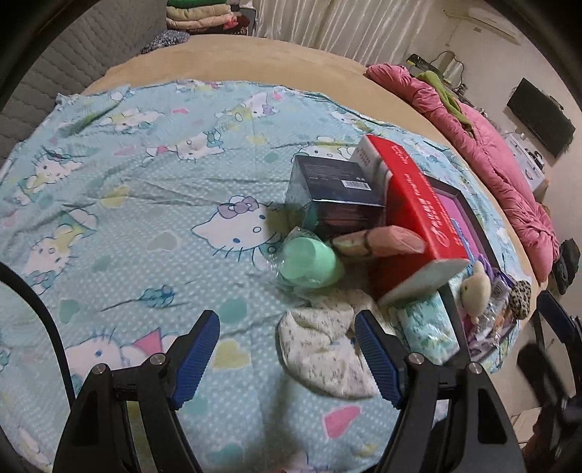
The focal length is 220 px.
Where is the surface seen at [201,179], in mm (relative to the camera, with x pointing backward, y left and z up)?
(-229, 99, 84)

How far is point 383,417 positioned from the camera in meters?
0.146

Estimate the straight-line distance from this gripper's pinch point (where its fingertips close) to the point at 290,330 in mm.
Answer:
43

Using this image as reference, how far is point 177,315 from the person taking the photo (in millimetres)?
153

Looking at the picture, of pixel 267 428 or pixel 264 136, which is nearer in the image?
pixel 267 428

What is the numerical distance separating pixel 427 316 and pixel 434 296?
0.076 feet

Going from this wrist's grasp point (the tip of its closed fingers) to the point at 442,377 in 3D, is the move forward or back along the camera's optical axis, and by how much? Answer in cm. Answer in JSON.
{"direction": "back", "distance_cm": 6.9}

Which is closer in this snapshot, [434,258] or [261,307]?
[434,258]

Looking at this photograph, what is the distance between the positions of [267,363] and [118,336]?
0.400 ft

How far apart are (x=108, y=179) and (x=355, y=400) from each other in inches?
13.52

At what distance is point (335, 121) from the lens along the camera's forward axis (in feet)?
1.299

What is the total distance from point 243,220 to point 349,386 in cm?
18.1

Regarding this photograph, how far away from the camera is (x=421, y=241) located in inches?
5.84

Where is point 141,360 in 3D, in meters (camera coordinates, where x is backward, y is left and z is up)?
(-0.126, 0.110, -0.079)

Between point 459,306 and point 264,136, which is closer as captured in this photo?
point 459,306

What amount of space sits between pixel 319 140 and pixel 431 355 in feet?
1.140

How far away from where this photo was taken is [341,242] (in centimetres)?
18.4

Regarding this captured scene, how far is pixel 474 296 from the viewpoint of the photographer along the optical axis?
0.582 ft

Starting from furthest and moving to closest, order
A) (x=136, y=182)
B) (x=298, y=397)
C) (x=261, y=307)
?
1. (x=136, y=182)
2. (x=261, y=307)
3. (x=298, y=397)

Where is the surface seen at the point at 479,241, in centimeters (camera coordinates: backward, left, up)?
(-31.9, -37.5, 2.6)

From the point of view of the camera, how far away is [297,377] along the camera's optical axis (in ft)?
0.511

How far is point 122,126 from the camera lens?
0.243 metres

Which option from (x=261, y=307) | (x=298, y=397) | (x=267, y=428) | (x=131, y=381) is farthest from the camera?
(x=261, y=307)

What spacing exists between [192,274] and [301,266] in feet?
0.295

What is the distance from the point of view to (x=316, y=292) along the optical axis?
0.192 meters

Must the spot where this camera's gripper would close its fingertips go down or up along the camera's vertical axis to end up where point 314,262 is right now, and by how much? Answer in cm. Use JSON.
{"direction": "up", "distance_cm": 2.9}

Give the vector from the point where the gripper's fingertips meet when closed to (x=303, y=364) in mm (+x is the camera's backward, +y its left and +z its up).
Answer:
(-22, -11, -48)
